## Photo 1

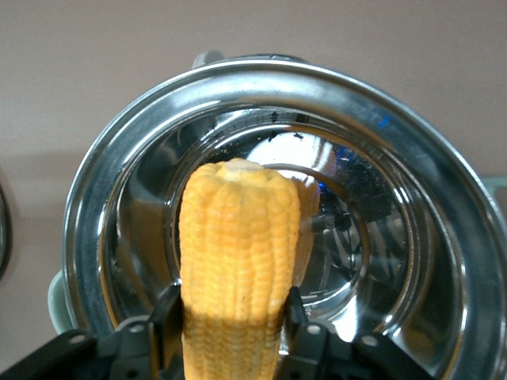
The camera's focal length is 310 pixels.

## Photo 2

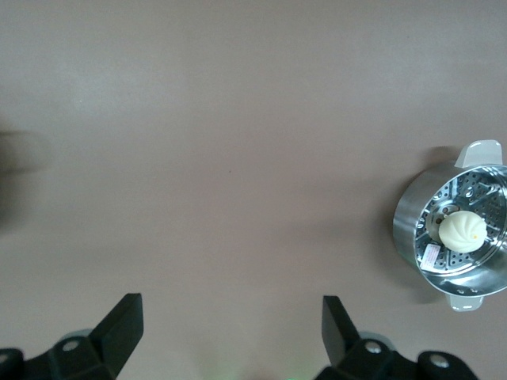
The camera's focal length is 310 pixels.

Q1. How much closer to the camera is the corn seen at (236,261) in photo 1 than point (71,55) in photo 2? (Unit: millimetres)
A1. 377 mm

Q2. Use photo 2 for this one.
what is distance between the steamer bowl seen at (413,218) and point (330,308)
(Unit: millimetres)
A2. about 455 mm

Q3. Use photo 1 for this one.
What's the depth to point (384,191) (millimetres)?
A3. about 199 mm

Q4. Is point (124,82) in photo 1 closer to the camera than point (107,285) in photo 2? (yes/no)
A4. yes

